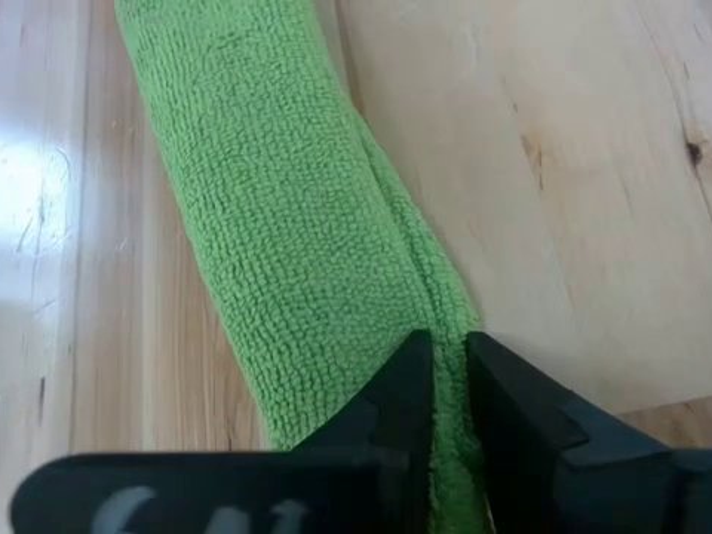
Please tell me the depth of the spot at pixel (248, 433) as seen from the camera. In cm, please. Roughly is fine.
It's about 11 cm away.
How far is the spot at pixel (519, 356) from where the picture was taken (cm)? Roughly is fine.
9 cm, roughly.
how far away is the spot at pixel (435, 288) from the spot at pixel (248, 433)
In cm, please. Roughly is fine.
roughly 5 cm
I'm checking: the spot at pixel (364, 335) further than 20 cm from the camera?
no
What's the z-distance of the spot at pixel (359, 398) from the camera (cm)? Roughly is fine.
7 cm or so.
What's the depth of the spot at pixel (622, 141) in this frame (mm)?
Approximately 94 mm.
